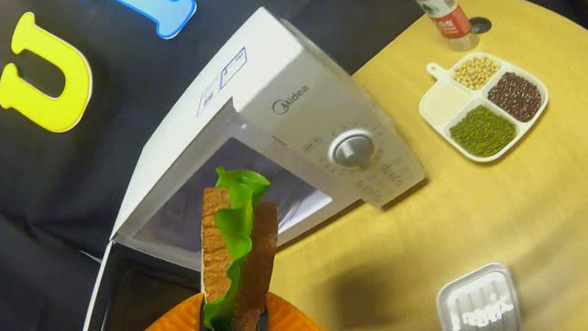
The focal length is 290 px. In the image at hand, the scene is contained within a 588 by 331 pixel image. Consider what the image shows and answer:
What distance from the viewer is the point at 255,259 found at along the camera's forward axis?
0.123 meters

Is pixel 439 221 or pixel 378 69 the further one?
pixel 378 69

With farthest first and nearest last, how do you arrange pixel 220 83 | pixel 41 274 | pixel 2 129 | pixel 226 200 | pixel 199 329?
pixel 41 274 → pixel 2 129 → pixel 220 83 → pixel 226 200 → pixel 199 329

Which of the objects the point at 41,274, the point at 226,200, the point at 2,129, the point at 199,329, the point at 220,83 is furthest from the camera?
the point at 41,274

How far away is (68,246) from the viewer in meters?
0.651

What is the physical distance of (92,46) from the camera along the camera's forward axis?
1.341 ft

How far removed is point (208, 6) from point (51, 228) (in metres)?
0.869

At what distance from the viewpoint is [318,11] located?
0.478 meters

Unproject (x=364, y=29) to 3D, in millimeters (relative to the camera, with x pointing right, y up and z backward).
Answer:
(162, 313, -501)

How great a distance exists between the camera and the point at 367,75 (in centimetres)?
52.3

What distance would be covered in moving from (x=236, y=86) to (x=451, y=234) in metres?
0.289

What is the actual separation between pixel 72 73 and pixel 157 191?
0.410m

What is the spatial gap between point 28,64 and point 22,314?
1094mm

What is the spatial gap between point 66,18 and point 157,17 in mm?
206

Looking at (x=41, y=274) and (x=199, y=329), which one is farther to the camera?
(x=41, y=274)

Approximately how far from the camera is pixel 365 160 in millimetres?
274

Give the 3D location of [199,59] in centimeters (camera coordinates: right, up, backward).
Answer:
(-18.2, 25.0, -50.8)

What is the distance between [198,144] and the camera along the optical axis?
26.0cm

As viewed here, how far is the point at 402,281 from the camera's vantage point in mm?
285

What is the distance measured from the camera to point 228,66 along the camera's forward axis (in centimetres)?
30.6

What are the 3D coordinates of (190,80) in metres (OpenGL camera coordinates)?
(-0.207, 0.204, -0.530)

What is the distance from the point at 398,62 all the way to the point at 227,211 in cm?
49.2

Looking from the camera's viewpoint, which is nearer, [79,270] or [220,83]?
[220,83]
